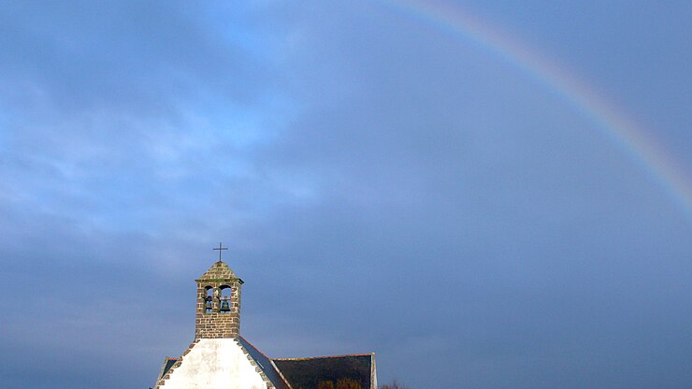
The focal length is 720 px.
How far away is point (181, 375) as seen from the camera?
34214 millimetres

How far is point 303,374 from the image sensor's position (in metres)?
39.9

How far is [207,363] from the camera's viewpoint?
112 feet

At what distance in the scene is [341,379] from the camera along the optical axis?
36.8 m

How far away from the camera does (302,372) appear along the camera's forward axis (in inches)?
1580

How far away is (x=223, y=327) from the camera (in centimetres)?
3495

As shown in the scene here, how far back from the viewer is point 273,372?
3784 centimetres

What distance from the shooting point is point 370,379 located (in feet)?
124

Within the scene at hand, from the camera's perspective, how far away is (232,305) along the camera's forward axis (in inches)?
1383
